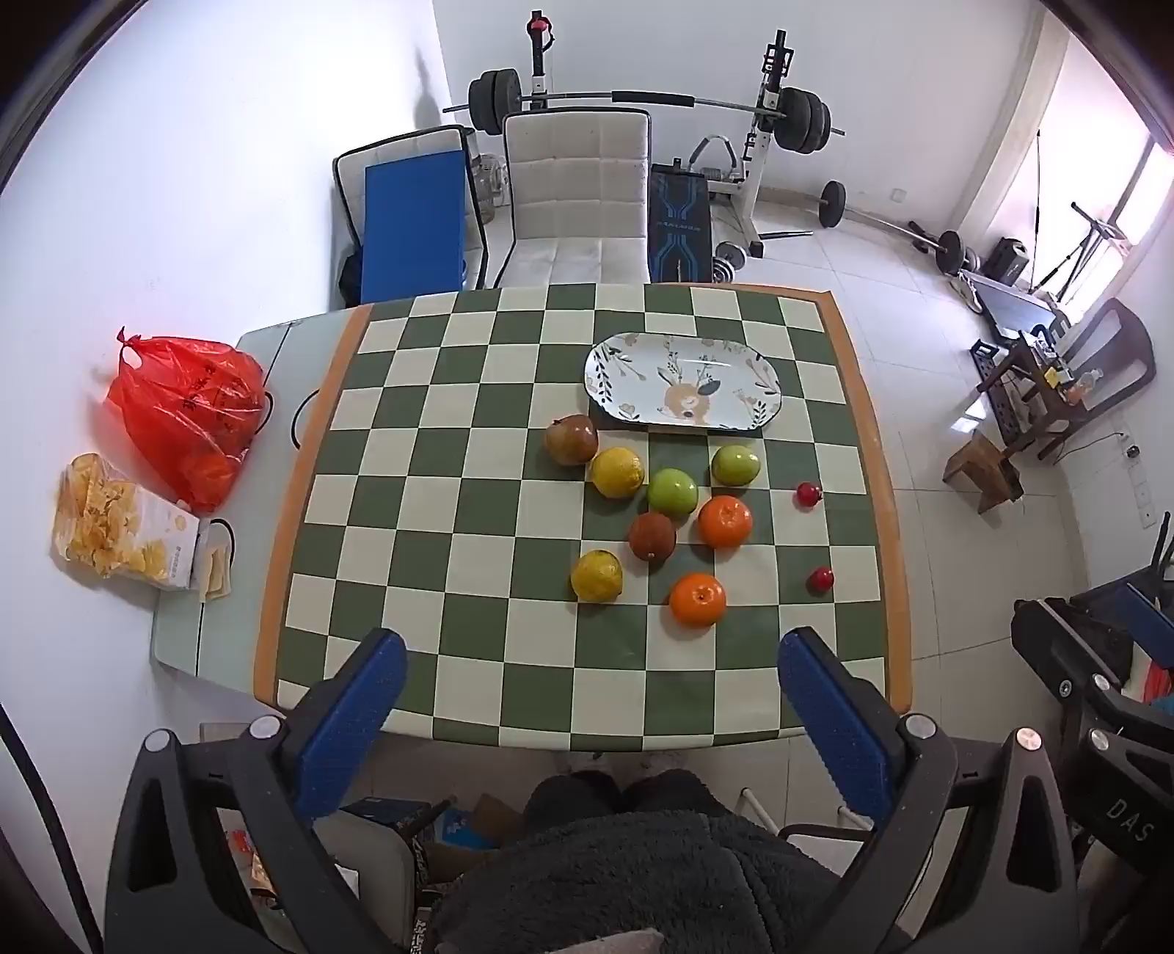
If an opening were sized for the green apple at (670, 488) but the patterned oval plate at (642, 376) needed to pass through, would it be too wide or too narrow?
Too narrow.
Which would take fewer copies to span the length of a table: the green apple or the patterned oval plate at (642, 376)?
The patterned oval plate.
